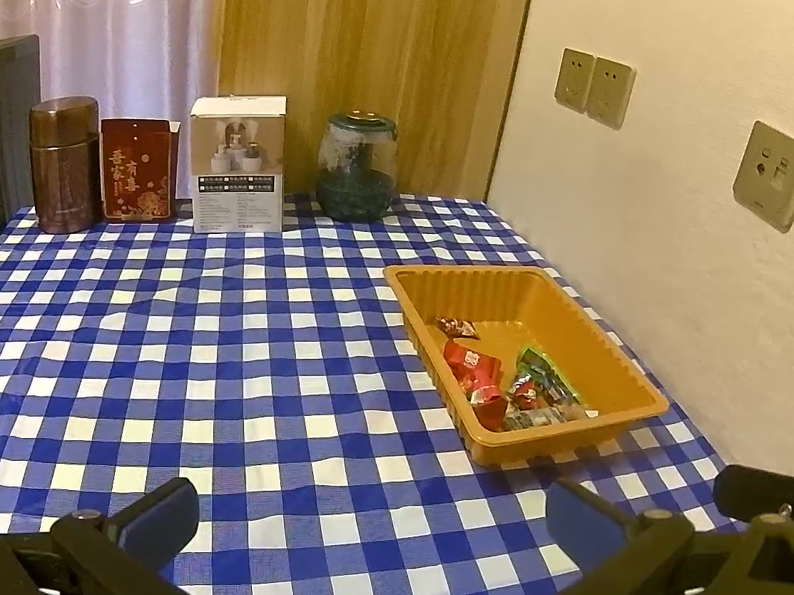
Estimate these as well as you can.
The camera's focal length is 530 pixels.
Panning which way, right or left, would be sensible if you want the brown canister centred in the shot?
left
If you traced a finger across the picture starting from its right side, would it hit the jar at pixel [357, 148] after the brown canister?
no
